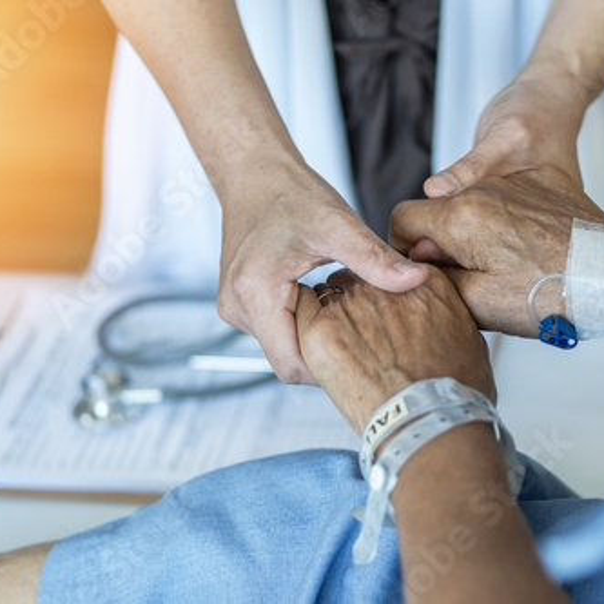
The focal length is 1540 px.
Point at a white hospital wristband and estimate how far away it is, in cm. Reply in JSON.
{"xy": [412, 410], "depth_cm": 81.6}
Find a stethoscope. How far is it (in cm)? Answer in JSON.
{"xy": [138, 399], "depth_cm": 122.0}
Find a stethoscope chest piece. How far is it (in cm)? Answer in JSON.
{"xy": [104, 399], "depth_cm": 121.1}
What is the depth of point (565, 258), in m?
0.96
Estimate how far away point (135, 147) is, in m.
1.36
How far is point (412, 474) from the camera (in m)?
0.79
